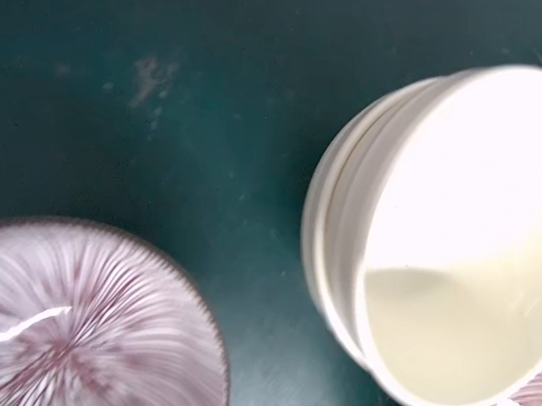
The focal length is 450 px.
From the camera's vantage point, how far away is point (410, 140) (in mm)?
121

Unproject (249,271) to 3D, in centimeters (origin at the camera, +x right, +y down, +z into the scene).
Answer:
(-0.9, 3.0, 21.0)

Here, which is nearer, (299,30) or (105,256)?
(105,256)

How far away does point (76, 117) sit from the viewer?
18.8cm

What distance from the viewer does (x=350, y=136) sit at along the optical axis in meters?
0.14

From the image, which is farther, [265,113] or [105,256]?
[265,113]

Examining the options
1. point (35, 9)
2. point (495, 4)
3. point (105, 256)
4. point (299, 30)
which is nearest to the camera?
point (105, 256)

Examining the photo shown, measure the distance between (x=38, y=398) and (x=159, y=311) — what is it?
0.07 metres

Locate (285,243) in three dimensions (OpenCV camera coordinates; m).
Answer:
(0.008, 0.018, 0.212)

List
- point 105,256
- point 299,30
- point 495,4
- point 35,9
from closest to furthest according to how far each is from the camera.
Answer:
point 105,256
point 35,9
point 299,30
point 495,4

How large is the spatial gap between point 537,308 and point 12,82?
212mm

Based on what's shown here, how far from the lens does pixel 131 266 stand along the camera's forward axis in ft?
0.51

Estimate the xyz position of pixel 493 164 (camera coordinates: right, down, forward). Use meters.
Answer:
(0.076, -0.012, 0.147)

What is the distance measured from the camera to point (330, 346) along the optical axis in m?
0.22

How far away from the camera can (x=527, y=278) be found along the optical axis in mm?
160

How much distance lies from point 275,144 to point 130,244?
3.31 inches

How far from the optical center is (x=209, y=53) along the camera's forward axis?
197 mm

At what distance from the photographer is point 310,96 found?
0.21 m

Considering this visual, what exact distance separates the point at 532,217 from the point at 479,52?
0.11 metres

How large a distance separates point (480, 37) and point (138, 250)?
0.20 meters

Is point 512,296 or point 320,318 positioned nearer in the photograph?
point 512,296

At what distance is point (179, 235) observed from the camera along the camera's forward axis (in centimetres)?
20.1

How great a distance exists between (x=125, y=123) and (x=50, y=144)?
2.8cm
